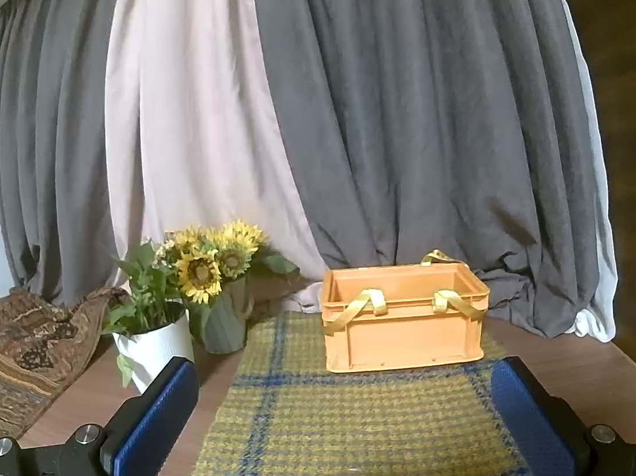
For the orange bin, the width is 28 cm.
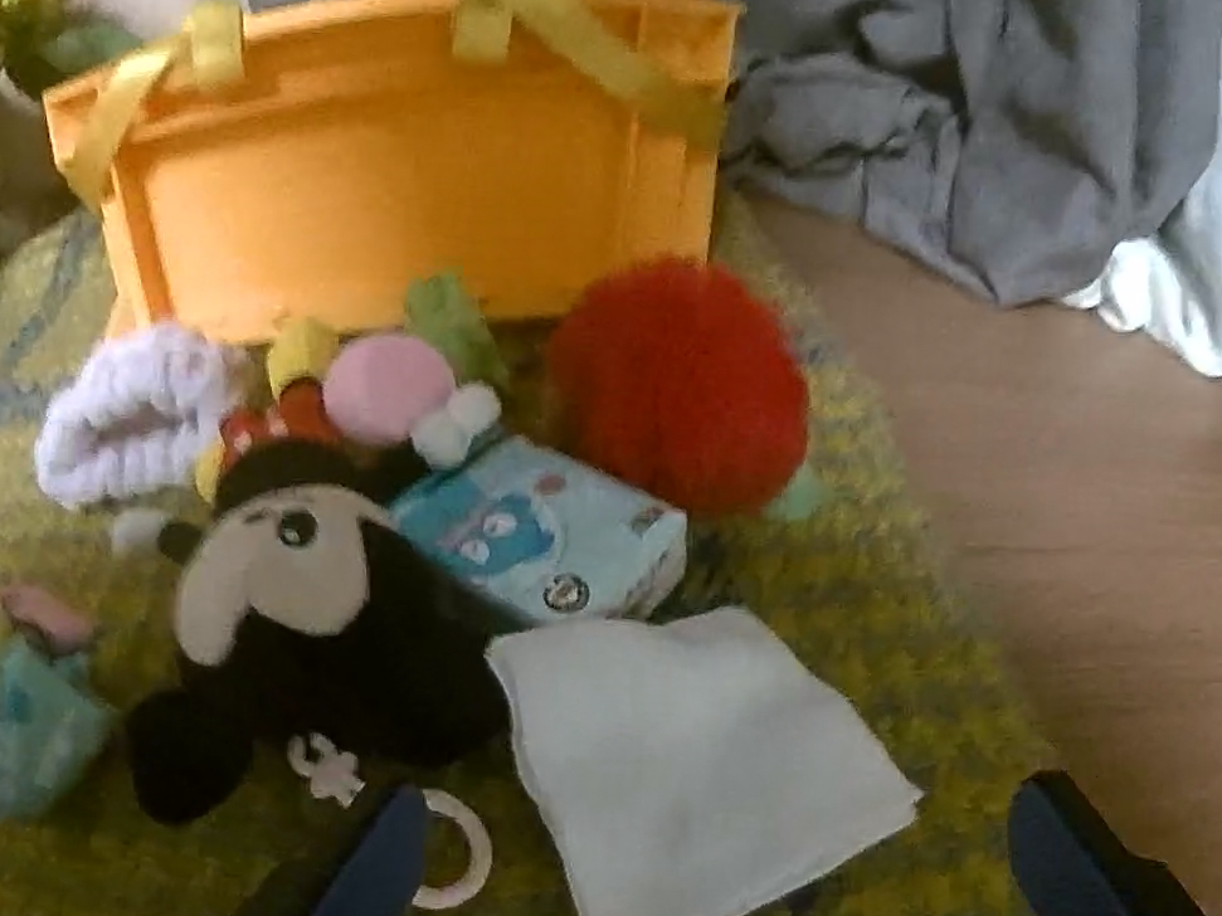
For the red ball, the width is 8 cm.
